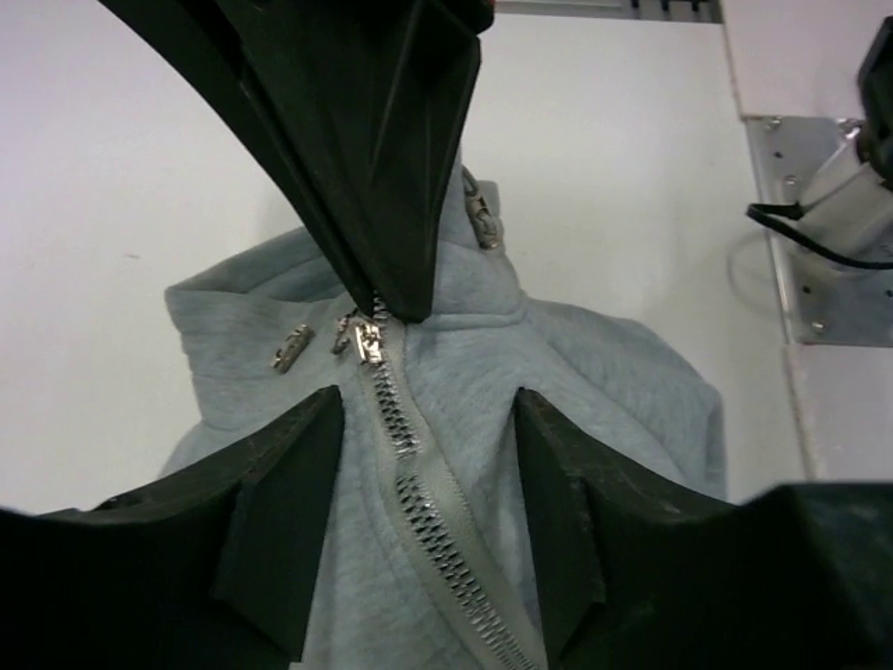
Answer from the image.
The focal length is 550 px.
How far forward along the tool axis does the slider located at [370, 342] sit relative to the gripper's fingertips? Reply in plain English. Answer: Depth-wise, along the approach, the slider located at [370, 342] lies in front of the fingers by 11 mm.
Please say distance from gripper finger tip until the metal rail located at [837, 310]. Reply in plain English. Answer: The metal rail located at [837, 310] is located 375 mm from the end effector's fingertips.
What's the left-right separation from the fingertips to the slider located at [370, 342]? Reply in plain English. Answer: To be in line with the slider located at [370, 342], the fingertips should slide 15 mm to the left.
sideways move needed to align with the zipper located at [433, 517]? Reply in plain English. Answer: The lateral shift required before the jaws line up with the zipper located at [433, 517] is 2 mm to the right.
